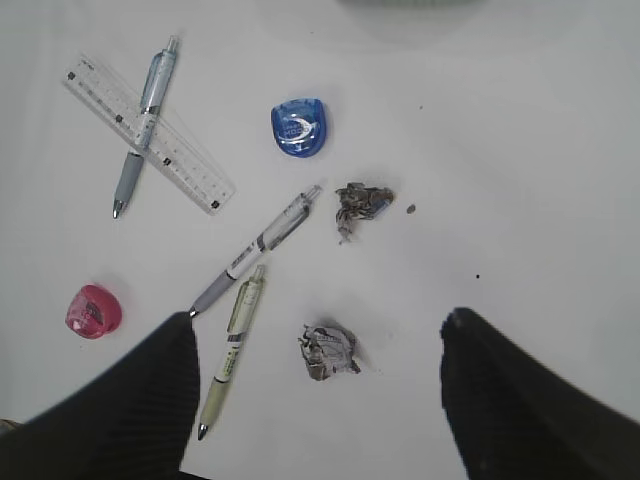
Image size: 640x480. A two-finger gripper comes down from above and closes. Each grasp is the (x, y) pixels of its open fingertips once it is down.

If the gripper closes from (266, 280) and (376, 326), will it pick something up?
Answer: No

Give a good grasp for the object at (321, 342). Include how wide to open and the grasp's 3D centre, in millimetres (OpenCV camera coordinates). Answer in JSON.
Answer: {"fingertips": [[294, 359], [364, 331]], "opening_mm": 58, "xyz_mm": [5, 91, 358]}

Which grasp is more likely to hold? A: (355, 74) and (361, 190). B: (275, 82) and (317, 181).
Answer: B

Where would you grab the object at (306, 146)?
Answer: [[288, 169], [319, 84]]

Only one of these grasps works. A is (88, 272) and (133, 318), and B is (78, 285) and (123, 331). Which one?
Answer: B

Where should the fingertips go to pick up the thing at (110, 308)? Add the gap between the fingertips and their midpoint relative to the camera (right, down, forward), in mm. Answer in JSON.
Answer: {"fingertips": [[85, 272], [110, 346]], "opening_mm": 65, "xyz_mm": [-185, 73, 409]}

